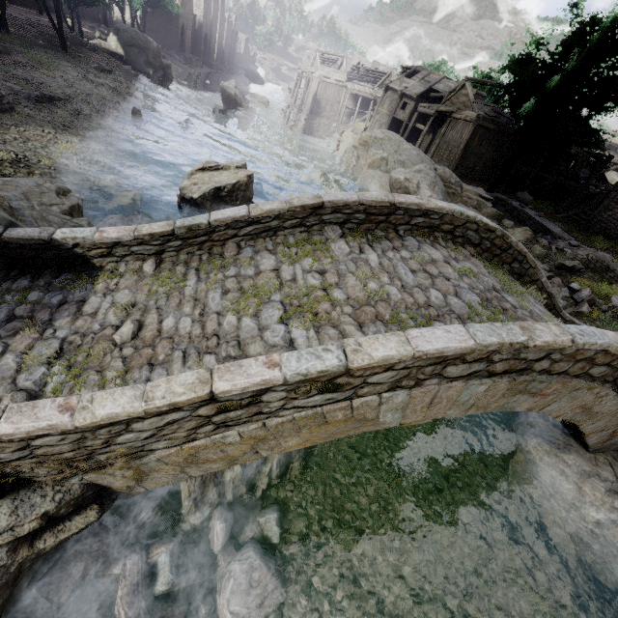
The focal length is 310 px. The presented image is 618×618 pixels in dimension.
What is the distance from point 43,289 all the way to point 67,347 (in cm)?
154

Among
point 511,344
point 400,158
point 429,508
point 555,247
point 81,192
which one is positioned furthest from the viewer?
point 400,158

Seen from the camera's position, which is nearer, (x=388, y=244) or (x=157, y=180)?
(x=388, y=244)

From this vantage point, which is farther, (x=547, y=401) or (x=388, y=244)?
(x=388, y=244)

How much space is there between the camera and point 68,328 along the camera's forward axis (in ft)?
16.0

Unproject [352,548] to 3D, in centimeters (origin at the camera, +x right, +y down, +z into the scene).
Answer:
(84, 458, 589)

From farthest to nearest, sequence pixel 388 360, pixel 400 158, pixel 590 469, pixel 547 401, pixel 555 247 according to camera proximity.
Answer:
pixel 400 158 > pixel 555 247 > pixel 590 469 > pixel 547 401 > pixel 388 360

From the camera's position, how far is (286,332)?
14.7ft

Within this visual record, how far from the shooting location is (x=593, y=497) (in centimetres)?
694

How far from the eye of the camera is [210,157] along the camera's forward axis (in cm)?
2022

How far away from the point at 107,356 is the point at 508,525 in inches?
351

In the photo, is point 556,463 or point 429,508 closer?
point 429,508

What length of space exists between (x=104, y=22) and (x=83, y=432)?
219ft

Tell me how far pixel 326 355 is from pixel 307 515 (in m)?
4.50

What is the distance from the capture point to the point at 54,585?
3840mm

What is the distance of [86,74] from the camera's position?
21562 mm

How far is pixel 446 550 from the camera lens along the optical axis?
6344mm

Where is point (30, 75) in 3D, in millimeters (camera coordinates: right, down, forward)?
(-14876, -12452, 16500)

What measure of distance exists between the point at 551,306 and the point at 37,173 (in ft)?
55.4

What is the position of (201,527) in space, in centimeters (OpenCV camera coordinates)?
(-180, 366, 516)

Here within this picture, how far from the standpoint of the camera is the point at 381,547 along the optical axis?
6.07 metres

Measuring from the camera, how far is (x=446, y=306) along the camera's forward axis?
501 centimetres

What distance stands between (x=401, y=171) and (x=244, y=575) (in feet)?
74.3
